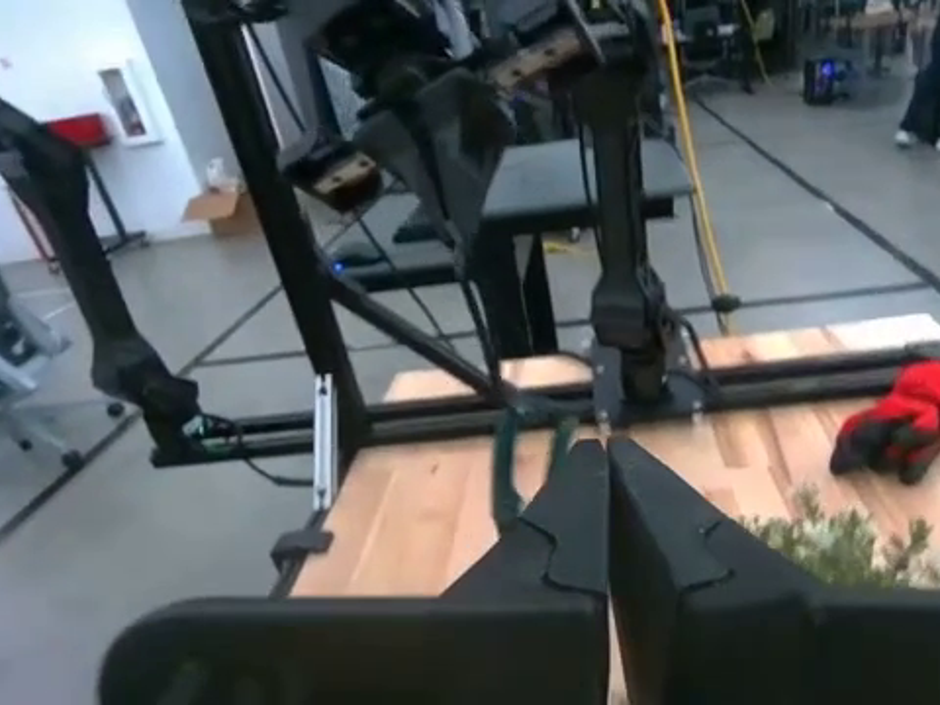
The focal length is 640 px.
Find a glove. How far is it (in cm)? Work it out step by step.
Pixel: (893, 437)
Opposite edges: (873, 405), (939, 451)
Span in the image = sqrt((939 - 873)^2 + (451 - 405)^2) = 80 px
True span ≈ 7.3 cm
Depth = focal length * true span / span in the image = 640 * 7.3 / 80 = 58.4 cm
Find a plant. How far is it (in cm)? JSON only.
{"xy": [829, 545], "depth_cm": 28.9}
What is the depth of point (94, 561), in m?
2.00
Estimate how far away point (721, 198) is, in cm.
437.7
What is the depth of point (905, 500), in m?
0.58
